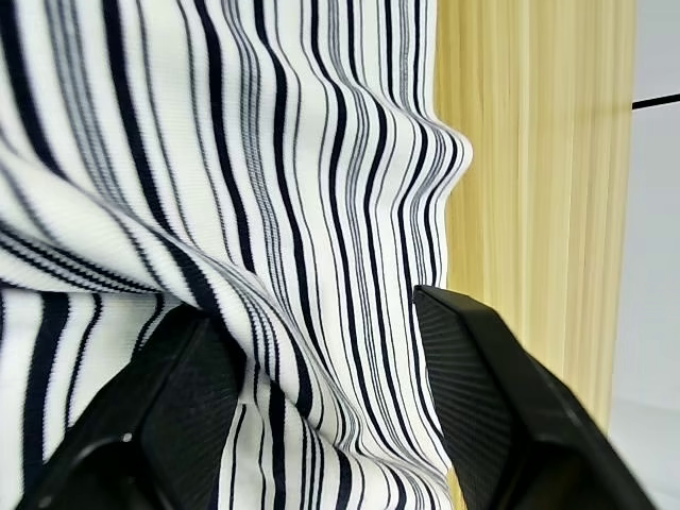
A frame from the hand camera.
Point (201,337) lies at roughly 6 cm from the camera.
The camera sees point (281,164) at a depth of 10 cm.
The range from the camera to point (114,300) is 8 cm.
